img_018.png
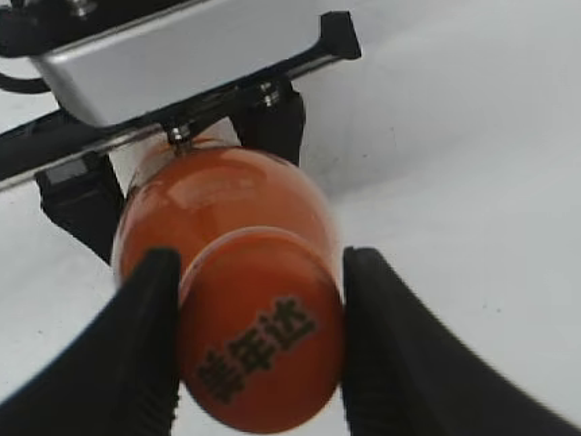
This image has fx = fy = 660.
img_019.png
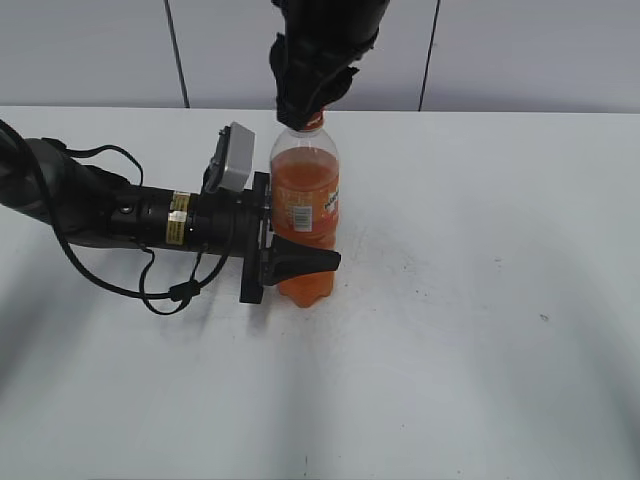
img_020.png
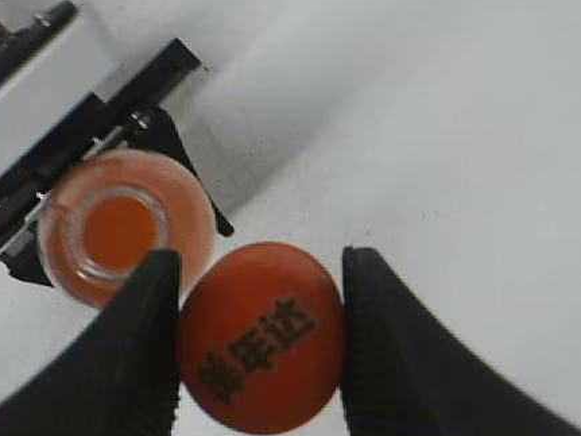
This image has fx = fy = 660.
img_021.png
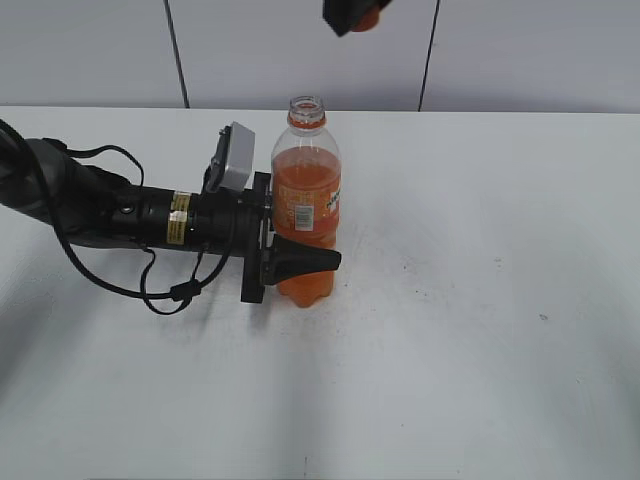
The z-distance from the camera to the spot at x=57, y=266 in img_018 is thirty-three centimetres.
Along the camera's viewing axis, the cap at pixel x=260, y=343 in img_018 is eleven centimetres out.
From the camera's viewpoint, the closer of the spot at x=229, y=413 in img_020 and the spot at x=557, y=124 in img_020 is the spot at x=229, y=413 in img_020.
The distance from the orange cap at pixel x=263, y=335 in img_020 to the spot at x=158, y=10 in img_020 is thirty-five centimetres.
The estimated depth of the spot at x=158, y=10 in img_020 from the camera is forty-one centimetres.
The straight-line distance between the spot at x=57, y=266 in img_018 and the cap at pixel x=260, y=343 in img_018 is twenty-five centimetres.
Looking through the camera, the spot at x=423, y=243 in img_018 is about thirty-seven centimetres away.
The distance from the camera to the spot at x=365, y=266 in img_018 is eleven centimetres.
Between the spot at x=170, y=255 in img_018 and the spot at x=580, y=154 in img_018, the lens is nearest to the spot at x=170, y=255 in img_018.
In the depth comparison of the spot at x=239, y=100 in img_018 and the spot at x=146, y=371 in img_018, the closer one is the spot at x=146, y=371 in img_018.
